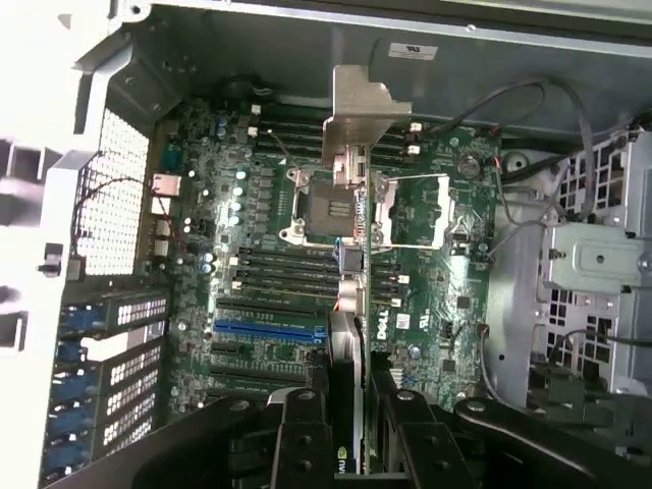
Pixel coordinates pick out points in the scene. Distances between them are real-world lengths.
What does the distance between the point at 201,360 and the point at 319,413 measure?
0.29 metres

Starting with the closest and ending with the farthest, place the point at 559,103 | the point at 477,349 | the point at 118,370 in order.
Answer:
the point at 118,370, the point at 559,103, the point at 477,349

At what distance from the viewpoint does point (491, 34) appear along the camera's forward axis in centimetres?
22.4

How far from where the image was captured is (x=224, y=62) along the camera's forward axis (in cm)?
30.4

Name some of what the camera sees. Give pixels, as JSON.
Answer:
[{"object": "thin black silver-bracketed gpu", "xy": [359, 107]}]

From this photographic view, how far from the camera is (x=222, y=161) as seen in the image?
0.37 meters

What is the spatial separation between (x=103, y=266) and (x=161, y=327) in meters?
0.09

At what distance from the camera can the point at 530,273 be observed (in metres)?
0.38

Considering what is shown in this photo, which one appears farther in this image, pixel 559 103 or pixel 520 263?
pixel 520 263

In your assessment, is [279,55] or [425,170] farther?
[425,170]

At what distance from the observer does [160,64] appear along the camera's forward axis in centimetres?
27.5

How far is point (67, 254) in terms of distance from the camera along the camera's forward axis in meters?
0.22

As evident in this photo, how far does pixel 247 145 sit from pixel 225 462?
0.32m

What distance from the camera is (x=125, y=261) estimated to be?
1.023 ft

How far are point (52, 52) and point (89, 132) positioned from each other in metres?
0.24

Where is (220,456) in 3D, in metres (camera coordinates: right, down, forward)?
(-0.024, 0.048, 0.092)

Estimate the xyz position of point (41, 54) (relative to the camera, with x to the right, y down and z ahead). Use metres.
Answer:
(-0.280, -0.193, 0.392)

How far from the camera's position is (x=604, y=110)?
1.026ft
